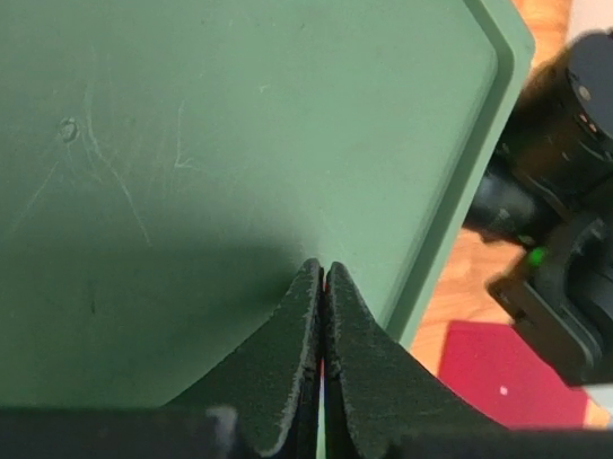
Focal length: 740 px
**What's the camera depth reading for point column 403, row 81? In centimetres, please.**
~17.5 cm

**Locate the flat red sheet and estimate the distance from the camera (centimetres).**
column 502, row 374, 66.8 cm

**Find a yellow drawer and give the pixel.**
no yellow drawer visible

